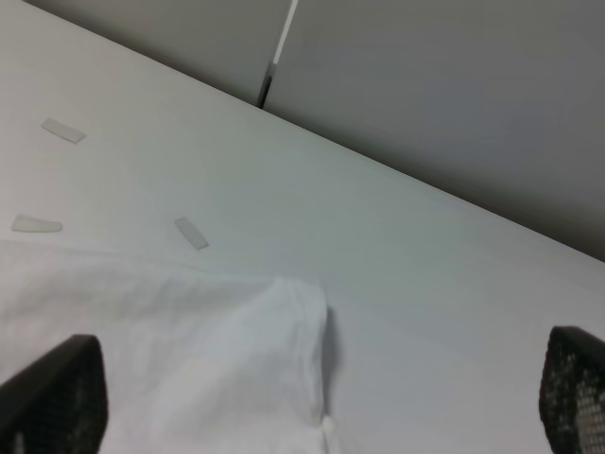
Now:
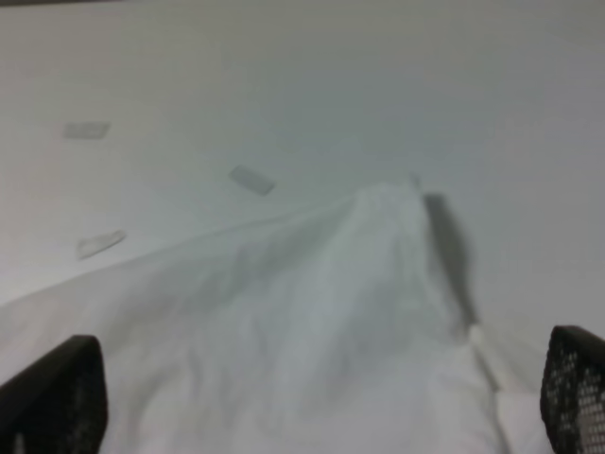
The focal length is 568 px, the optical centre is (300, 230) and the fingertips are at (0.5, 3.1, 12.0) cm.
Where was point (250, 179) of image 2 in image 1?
[190, 232]
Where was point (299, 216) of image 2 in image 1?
[220, 276]
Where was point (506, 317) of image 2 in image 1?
[353, 420]
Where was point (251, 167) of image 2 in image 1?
[194, 224]
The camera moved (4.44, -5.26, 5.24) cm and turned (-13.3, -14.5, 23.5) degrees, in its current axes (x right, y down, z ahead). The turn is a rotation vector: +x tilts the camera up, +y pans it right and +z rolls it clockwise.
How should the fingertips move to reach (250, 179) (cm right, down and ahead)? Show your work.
Match in image 1: (190, 232)
Lens distortion: small
Without the rotation = (190, 232) rotated by (13.3, 14.5, -23.5) degrees = (314, 117)
Parallax in x = 314 - 250 = 64 px
Pixels from centre = 314 - 300 = 14 px
Depth = (focal length * move right - pixels from centre * move ahead) / parallax = (568 * 4.44 - 14 * 5.24) / 64 = (2521.92 - 73.36) / 64 = 2448.56 / 64 = 38.3 cm
Right of the camera = (x - centre x) * depth / focal length = (250 - 300) * 38.3 / 568 = -3.4 cm
Down from the camera = (y - centre y) * depth / focal length = (179 - 230) * 38.3 / 568 = -3.4 cm
Offset = (right, down, depth) - fingertips = (-3.4, -3.4, 38.3) - (0.5, 3.1, 12.0) = (-3.9, -6.5, 26.3) cm
If I closed now, would that point be between the fingertips? no
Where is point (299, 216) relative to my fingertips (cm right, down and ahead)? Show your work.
Match in image 1: (220, 276)
Lens distortion: small
Without the rotation = (220, 276) rotated by (13.3, 14.5, -23.5) degrees = (359, 145)
Parallax in y = 145 - 216 = -71 px
Pixels from centre = 145 - 230 = -85 px
Depth = (focal length * move down - pixels from centre * move ahead) / parallax = (568 * (-5.26) - (-85) * 5.24) / (-71) = (-2987.68 - (-445.4)) / (-71) = -2542.28 / (-71) = 35.8 cm
Right of the camera = (x - centre x) * depth / focal length = (299 - 300) * 35.8 / 568 = -0.1 cm
Down from the camera = (y - centre y) * depth / focal length = (216 - 230) * 35.8 / 568 = -0.9 cm
Offset = (right, down, depth) - fingertips = (-0.1, -0.9, 35.8) - (0.5, 3.1, 12.0) = (-0.6, -4.0, 23.8) cm
If I closed now, would that point be between the fingertips? no
